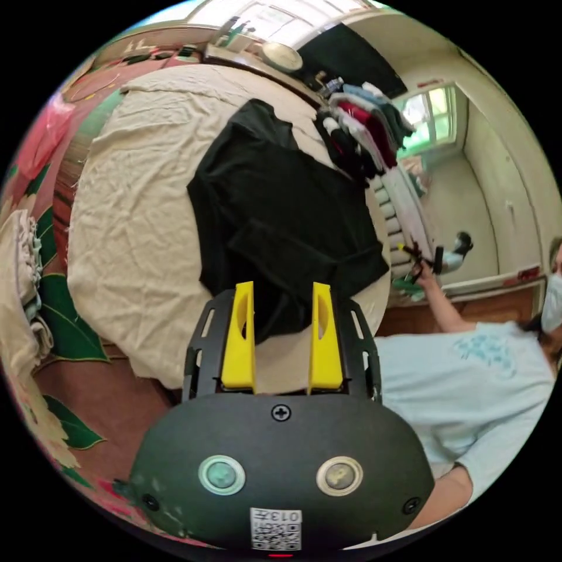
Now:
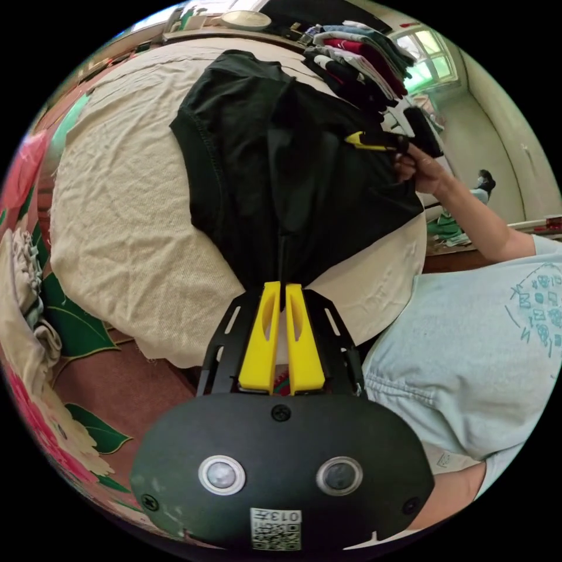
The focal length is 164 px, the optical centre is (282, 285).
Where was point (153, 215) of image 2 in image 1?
[166, 273]
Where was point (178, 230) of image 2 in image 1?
[185, 289]
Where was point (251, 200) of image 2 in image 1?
[240, 274]
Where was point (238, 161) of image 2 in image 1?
[235, 238]
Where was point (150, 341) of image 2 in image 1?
[152, 366]
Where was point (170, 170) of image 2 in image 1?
[183, 235]
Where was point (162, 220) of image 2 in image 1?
[173, 279]
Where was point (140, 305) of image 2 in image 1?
[148, 339]
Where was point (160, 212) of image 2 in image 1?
[171, 272]
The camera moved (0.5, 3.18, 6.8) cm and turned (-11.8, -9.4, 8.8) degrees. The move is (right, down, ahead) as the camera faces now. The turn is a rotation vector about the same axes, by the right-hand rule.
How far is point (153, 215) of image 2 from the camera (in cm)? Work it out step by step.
Same point in image 1: (166, 273)
Lens distortion: too large to triangulate
Depth ≈ 11.5 cm
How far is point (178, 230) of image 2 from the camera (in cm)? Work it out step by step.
Same point in image 1: (185, 289)
Lens distortion: too large to triangulate
Depth ≈ 12.7 cm
